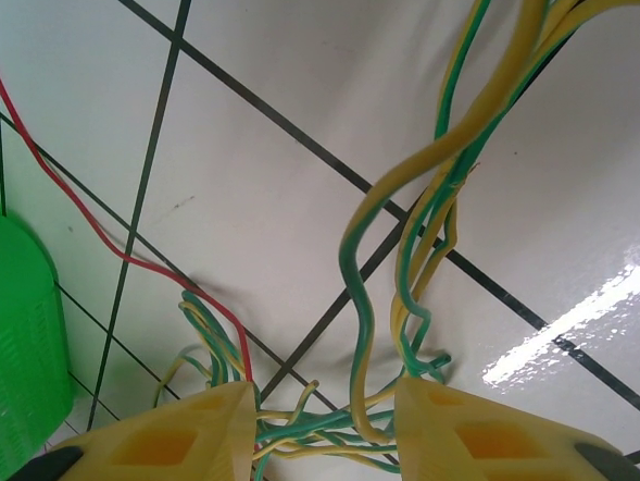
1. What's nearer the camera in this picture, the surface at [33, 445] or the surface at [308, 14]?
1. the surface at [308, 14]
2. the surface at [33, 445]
1
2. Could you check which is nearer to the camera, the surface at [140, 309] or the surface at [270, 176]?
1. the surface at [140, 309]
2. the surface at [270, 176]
2
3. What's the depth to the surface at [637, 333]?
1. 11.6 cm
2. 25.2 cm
1
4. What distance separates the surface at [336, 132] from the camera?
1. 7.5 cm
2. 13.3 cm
2
